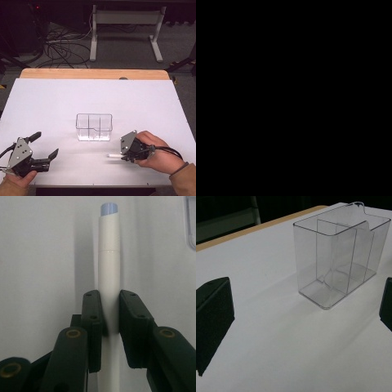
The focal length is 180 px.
For the point at (34, 326) and the white marker at pixel (108, 278), which is farther from the camera?
1. the white marker at pixel (108, 278) 2. the point at (34, 326)
-> 2
Which is farther from the spot the photo was taken from, the point at (64, 304) or the point at (19, 376)?
1. the point at (64, 304) 2. the point at (19, 376)
-> 1
For this image, is the camera closer to the point at (126, 314) or not, when compared with the point at (37, 268)?
1. Yes 2. No
-> 1
How much distance lies between the white marker at pixel (108, 278) and the point at (37, 268), point to point?
1. 12.4 cm 2. 6.1 cm
-> 2
Between the point at (19, 376) and the point at (34, 326), how far is it?
1. 7.6 cm 2. 13.2 cm
-> 1
